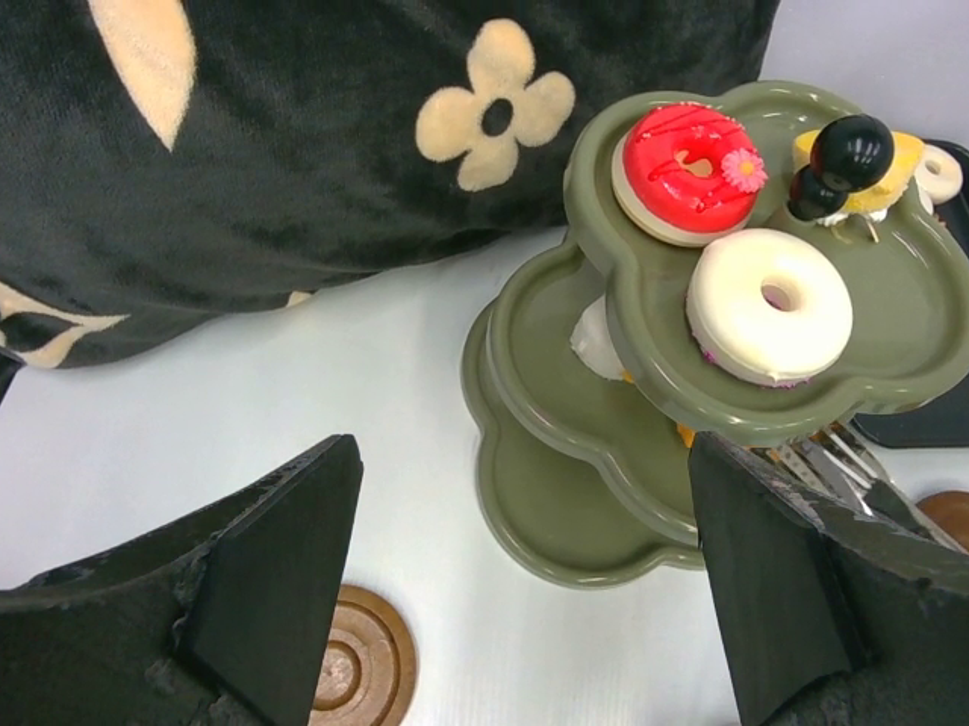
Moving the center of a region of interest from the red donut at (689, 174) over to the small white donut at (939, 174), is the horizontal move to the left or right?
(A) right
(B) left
A
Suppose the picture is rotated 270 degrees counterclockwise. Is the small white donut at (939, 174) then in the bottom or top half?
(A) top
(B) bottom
B
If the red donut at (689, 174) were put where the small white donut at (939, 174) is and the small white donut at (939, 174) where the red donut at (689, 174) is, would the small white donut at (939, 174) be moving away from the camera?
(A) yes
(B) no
B
